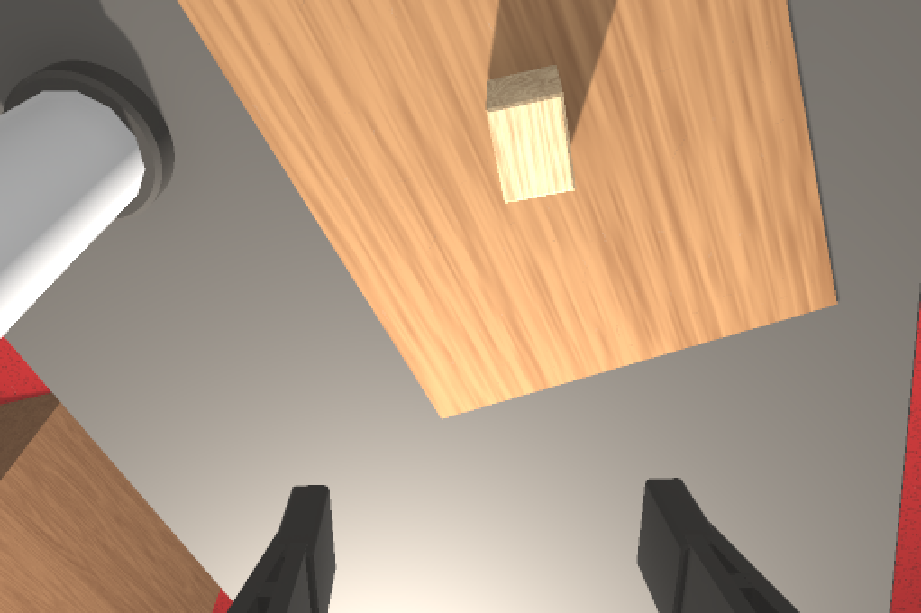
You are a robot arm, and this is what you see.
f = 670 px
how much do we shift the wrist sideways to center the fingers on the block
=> right: 3.8 cm
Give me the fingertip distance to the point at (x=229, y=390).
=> 41.1 cm
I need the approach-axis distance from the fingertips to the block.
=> 22.3 cm
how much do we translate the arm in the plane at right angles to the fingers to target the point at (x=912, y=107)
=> right: 24.0 cm, up: 6.8 cm
